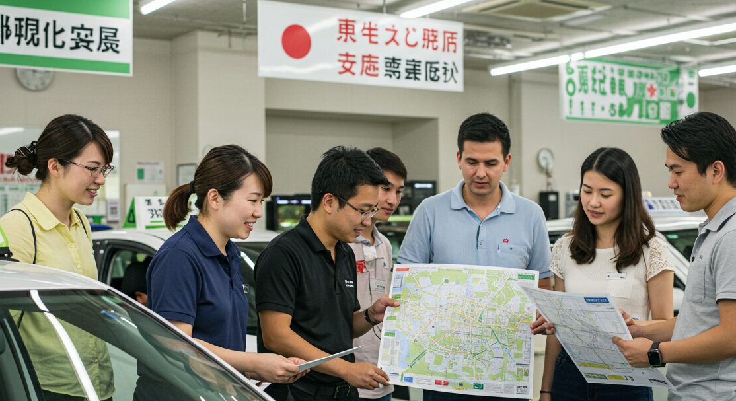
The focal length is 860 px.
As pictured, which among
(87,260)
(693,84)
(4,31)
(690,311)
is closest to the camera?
(690,311)

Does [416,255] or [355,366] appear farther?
[416,255]

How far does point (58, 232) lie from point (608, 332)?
165cm

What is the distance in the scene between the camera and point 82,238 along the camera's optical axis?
2765 millimetres

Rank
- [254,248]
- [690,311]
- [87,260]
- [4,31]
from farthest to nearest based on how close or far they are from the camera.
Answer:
[4,31], [254,248], [87,260], [690,311]

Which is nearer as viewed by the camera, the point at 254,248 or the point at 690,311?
the point at 690,311

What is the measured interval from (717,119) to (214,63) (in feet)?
34.0

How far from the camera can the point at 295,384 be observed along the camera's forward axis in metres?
2.50

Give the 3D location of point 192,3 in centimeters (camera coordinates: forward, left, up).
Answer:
(1057, 213, 239)

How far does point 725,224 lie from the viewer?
2249 millimetres

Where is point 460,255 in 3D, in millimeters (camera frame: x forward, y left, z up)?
(2935, -315, -189)

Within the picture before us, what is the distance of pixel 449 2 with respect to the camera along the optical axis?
8.82 m

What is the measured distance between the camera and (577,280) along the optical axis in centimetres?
286

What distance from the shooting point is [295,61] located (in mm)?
7507

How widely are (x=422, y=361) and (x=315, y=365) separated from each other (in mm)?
571

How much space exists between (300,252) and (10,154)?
32.4 feet

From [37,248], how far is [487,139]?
1460 millimetres

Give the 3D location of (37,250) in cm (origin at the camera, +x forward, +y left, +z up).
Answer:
(255, 97, -15)

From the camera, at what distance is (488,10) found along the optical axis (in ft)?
34.4

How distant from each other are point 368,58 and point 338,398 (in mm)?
5737

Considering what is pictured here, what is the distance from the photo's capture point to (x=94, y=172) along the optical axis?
2686 mm

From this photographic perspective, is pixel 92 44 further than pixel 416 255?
Yes

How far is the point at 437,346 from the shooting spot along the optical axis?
266 centimetres
